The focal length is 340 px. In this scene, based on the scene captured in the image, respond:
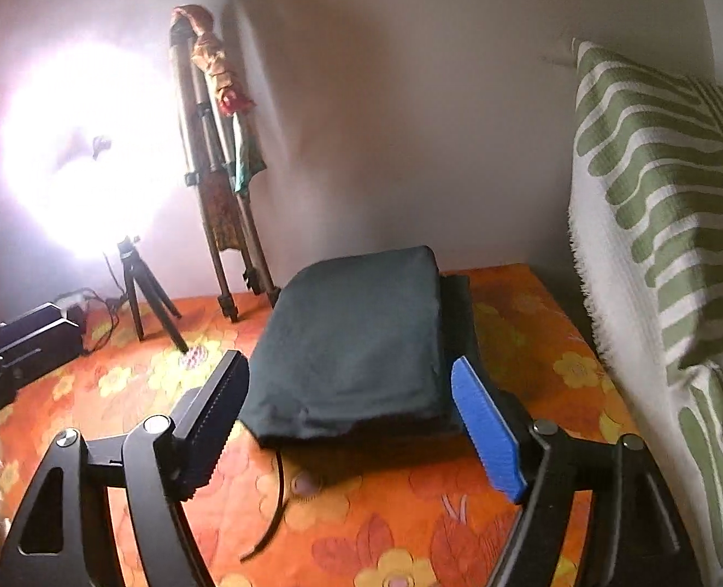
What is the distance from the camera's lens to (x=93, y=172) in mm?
408

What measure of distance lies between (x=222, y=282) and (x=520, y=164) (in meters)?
0.541

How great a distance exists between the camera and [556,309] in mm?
472

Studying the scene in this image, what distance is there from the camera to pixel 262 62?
41.4 centimetres

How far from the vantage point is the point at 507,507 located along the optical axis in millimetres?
243

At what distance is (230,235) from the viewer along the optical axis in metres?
0.538

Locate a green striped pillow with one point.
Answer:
(674,252)

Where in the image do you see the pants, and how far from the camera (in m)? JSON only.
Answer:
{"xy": [357, 345], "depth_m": 0.370}

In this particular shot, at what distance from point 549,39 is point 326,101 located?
39.4 centimetres

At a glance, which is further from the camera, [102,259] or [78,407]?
[102,259]

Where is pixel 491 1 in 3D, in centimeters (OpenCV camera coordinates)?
(21.0, -44.6, 34.3)

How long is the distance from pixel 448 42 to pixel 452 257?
1.239 ft

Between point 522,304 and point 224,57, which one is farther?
point 522,304

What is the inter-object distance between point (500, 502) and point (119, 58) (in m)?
0.783

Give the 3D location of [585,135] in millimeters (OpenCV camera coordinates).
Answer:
(328, -221, 369)

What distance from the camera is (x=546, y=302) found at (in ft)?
1.610

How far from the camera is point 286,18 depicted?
372 mm

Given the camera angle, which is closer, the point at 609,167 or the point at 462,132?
the point at 609,167

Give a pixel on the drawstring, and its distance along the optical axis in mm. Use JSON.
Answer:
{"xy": [281, 505], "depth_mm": 274}

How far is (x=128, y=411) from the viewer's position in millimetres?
394
